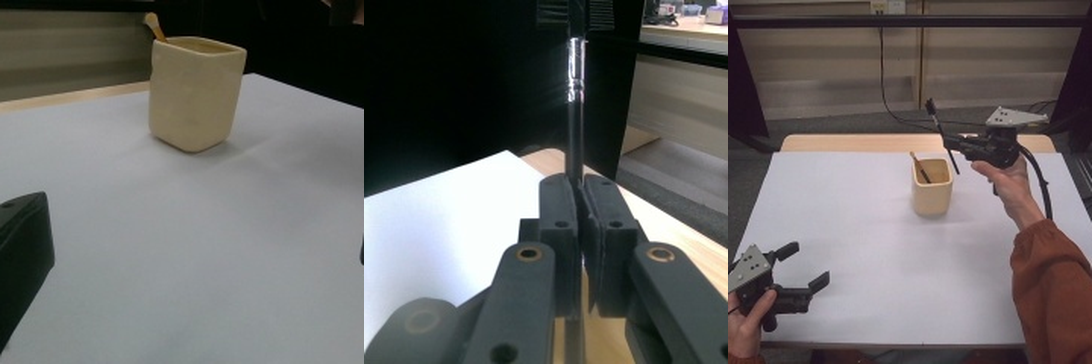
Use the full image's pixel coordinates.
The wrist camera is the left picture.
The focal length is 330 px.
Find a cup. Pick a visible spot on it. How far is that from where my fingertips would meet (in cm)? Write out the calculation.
Where the fingertips would meet: pixel (203, 204), depth ~ 11.4 cm
Cup: pixel (198, 91), depth ~ 33.1 cm
Ahead = object depth - fingertip depth = 33.1 - 11.4 = 21.7 cm
Right of the fingertips ~ 1.3 cm
Down from the fingertips ~ -9.9 cm
Total distance = sqrt(ahead**2 + right**2 + down**2) = sqrt(21.7**2 + 1.3**2 + (-9.9)**2) = 23.9 cm
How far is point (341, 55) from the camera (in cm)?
101.2
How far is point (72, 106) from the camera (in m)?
0.46
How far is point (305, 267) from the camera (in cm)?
24.1
